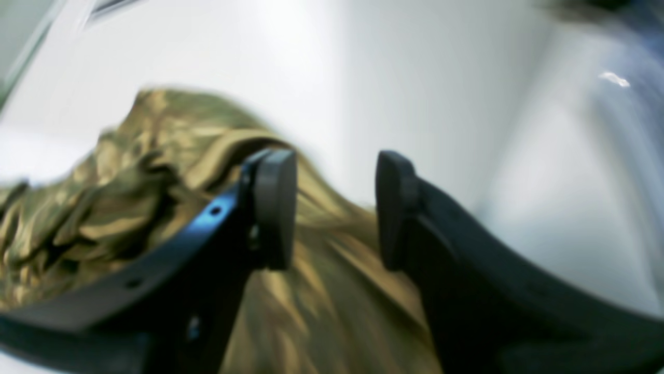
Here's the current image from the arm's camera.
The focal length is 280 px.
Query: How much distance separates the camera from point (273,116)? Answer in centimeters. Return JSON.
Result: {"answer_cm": 26.8}
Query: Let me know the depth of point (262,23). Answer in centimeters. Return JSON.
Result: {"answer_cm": 33.0}
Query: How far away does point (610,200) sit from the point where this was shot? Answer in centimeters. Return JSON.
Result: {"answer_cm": 16.1}
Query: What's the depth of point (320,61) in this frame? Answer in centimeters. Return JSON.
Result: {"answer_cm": 27.5}
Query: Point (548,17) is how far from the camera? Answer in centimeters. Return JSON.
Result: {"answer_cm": 21.5}
